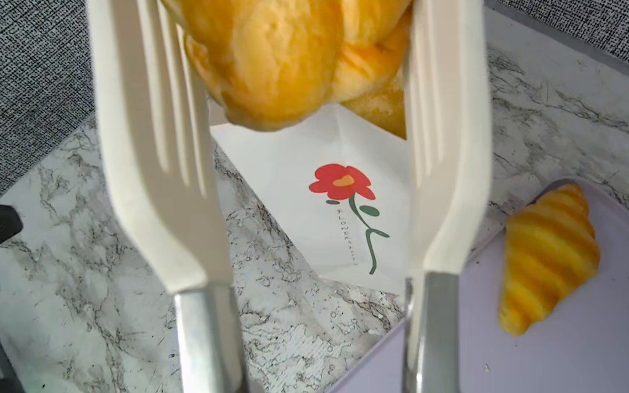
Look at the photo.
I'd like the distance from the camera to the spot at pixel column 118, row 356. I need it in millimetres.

411 mm

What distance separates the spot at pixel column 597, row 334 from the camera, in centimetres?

32.1 cm

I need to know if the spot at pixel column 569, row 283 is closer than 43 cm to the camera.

yes

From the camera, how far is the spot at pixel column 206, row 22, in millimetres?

81 mm

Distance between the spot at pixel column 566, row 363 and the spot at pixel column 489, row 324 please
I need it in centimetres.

6.9 cm

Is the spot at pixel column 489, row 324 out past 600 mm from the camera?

no

